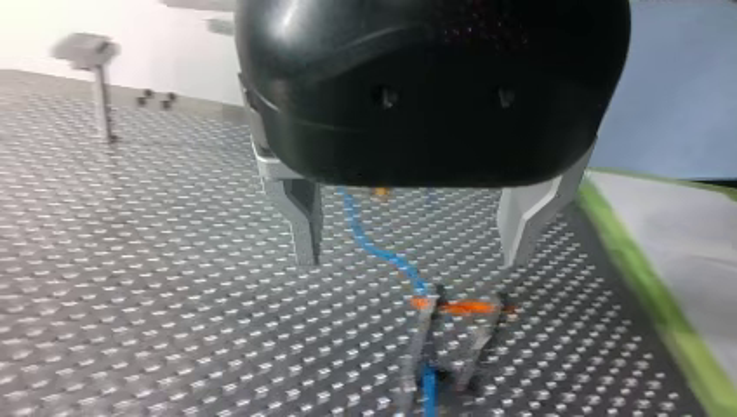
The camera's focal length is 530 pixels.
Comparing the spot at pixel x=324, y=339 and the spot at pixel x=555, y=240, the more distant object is the spot at pixel x=555, y=240.
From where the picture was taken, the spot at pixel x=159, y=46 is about 28.4 inches away.
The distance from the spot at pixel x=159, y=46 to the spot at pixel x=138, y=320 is 19.0 inches.
